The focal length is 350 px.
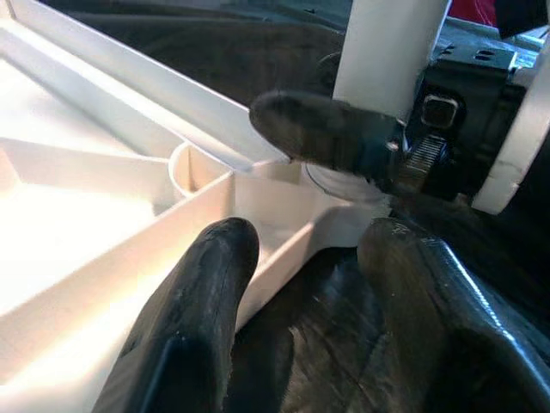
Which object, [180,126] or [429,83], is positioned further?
[180,126]

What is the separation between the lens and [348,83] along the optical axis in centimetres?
15.5

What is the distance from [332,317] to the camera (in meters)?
0.172

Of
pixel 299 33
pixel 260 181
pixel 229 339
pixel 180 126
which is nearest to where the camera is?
pixel 229 339

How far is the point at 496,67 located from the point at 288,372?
146 mm

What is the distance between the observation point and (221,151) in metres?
0.222

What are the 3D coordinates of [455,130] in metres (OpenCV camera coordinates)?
(0.067, -0.029, 0.133)

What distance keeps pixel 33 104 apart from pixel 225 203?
19.5 centimetres

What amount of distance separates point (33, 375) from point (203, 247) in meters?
0.107

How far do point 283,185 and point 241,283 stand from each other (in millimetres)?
102

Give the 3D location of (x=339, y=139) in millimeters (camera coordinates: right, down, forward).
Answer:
(22, -25, 132)

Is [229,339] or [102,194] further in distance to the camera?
[102,194]

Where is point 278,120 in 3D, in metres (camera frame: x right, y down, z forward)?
(-0.001, -0.036, 0.146)

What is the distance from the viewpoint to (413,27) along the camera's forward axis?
13.4 cm

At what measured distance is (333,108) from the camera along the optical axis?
135 millimetres

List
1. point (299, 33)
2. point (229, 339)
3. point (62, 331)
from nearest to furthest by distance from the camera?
point (229, 339)
point (62, 331)
point (299, 33)

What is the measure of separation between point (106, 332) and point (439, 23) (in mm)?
181

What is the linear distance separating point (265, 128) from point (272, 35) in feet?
1.176

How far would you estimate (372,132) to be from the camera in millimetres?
127

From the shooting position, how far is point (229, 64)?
0.391 m

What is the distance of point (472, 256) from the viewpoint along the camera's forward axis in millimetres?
216

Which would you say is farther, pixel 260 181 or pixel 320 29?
pixel 320 29

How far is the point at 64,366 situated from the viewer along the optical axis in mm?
131
